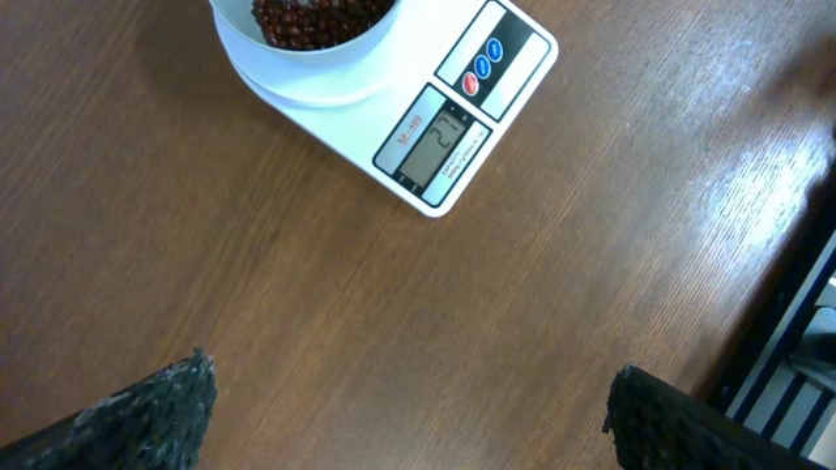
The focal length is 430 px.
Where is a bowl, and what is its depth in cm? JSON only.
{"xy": [341, 56], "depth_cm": 25.2}
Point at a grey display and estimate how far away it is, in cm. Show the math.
Position in the image: (436, 144)
Edges: (411, 179), (455, 118)
Size in the image = √((455 − 411)² + (179 − 118)²) = 75 px
Physical size ≈ 5.2 cm
Distance = focal length × physical size / size in the image = 430 × 5.2 / 75 = 29.8 cm
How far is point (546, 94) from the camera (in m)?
0.309
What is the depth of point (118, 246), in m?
0.310
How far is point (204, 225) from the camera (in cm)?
31.0
